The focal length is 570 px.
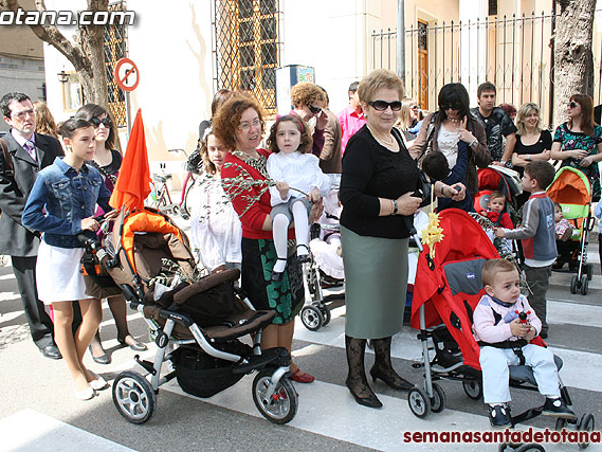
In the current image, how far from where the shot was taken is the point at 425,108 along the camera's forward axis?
15353mm

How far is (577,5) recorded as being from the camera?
8864 millimetres

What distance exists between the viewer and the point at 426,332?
12.0 feet

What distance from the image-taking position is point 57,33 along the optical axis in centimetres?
1296

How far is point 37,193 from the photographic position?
421 centimetres

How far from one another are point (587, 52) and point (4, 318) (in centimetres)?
904

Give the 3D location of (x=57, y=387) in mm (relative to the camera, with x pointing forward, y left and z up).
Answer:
(4482, 1878, -1250)

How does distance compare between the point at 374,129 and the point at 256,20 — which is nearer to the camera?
the point at 374,129

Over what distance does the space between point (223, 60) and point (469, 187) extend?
10657 mm

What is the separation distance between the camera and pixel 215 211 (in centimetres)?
500

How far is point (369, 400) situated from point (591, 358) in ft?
6.79

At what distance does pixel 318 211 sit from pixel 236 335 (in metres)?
1.19

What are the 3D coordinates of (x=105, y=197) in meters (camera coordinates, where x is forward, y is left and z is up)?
(4.84, 1.63, 0.24)

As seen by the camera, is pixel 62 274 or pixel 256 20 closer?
pixel 62 274

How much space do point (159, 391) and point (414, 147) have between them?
2.93m

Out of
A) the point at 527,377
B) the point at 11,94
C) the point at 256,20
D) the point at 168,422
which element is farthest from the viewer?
the point at 256,20

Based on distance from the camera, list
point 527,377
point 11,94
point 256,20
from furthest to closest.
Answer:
point 256,20 > point 11,94 > point 527,377

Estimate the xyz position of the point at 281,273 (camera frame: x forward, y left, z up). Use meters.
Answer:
(4.00, 0.13, -0.33)

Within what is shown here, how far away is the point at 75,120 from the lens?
168 inches

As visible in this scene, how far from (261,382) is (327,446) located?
0.60m

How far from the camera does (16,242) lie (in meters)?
5.26

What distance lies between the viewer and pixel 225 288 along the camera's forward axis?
3.75 meters

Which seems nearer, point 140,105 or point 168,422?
point 168,422
